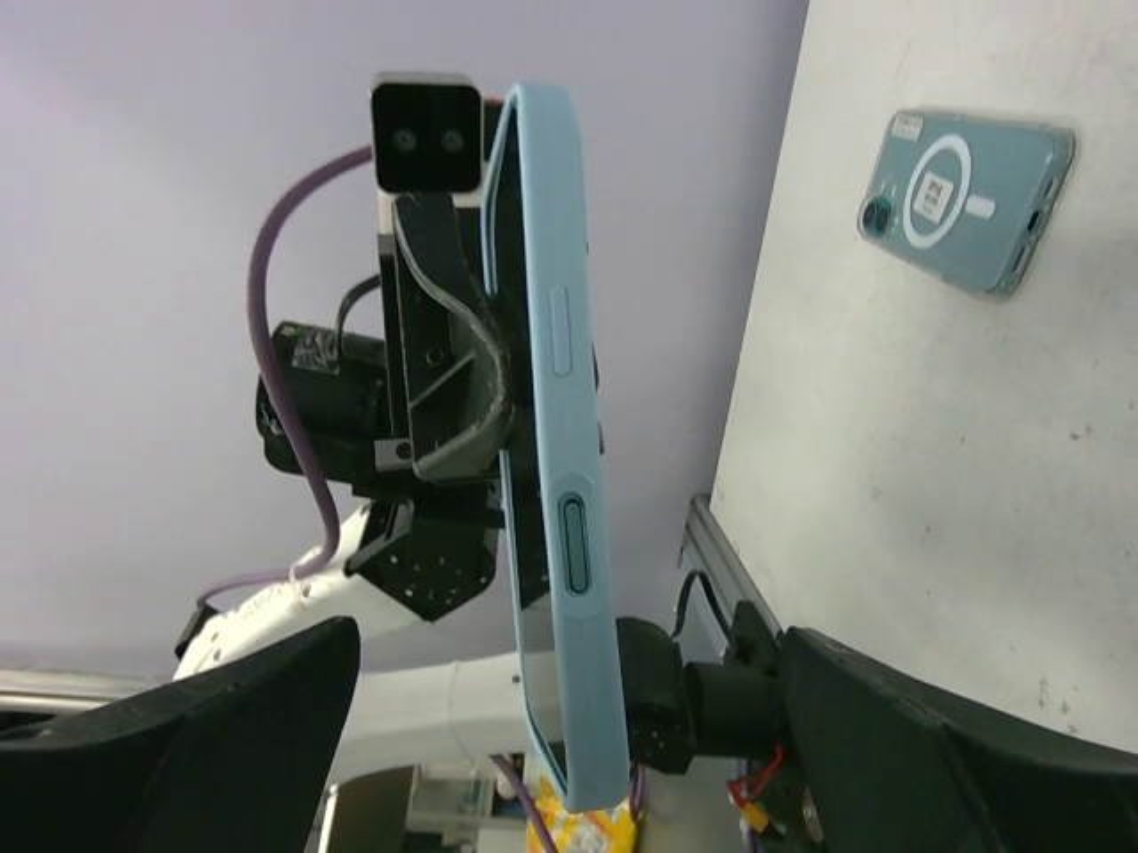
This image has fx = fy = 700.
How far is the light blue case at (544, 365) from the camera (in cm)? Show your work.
True span ≈ 15.0 cm
Edges: (523, 86), (579, 811)
Span in pixels = sqrt((579 - 523)^2 + (811 - 86)^2) = 727 px
Depth = focal length * true span / span in pixels = 700 * 15.0 / 727 = 14.4 cm
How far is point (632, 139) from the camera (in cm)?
55.2
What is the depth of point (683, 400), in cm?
66.0
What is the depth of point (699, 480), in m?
0.701
